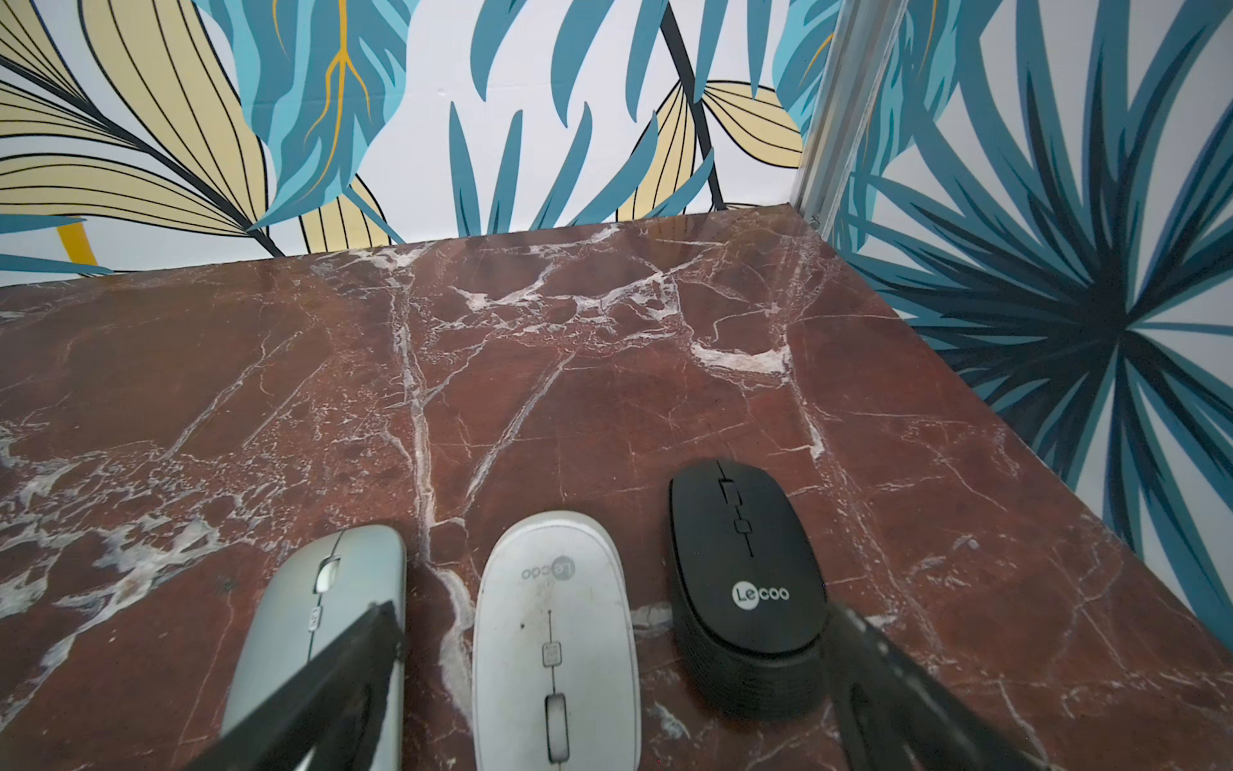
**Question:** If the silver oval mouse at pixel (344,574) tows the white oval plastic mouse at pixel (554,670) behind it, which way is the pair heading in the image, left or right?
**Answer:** Left

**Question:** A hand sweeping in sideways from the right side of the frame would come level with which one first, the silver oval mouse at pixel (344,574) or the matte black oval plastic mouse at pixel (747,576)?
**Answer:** The matte black oval plastic mouse

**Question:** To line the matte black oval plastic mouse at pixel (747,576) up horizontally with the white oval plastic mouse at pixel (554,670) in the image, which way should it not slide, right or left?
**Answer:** Right

